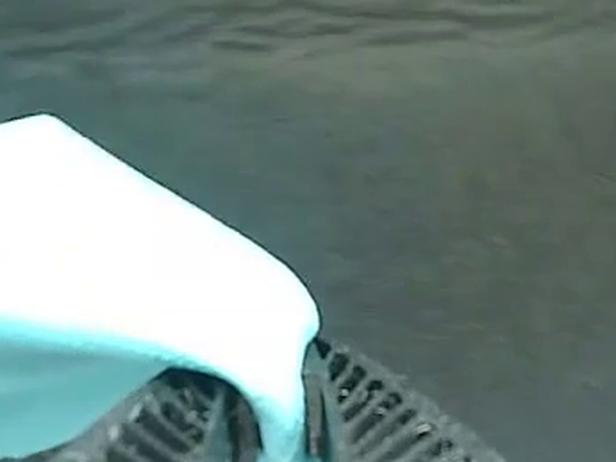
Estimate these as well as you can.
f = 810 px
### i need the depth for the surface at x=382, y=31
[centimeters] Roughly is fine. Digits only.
29

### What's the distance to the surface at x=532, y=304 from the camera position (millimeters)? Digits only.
296

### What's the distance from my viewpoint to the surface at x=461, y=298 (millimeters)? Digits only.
287

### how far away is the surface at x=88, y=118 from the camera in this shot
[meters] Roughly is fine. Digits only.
0.25

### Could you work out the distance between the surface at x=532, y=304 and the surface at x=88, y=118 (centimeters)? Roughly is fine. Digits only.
17

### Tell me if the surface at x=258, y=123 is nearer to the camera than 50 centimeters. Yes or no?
Yes

